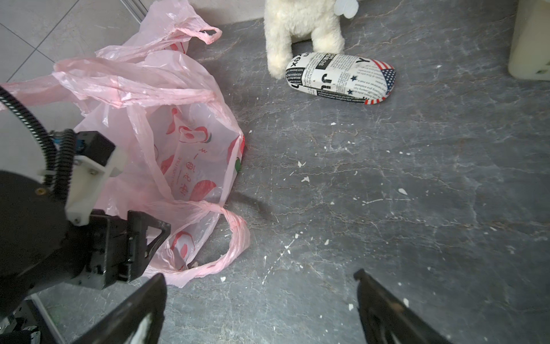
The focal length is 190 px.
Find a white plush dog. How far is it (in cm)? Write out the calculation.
Location: (295, 18)
Endpoints: (266, 40), (340, 33)
Apparent size = √((340 - 266)² + (40 - 33)²) = 74 px
Actual size ≈ 11.8 cm
Distance = focal length × actual size / apparent size = 190 × 11.8 / 74 = 30.3 cm
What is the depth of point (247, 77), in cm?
40.1
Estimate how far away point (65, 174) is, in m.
0.164
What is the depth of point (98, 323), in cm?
6.5
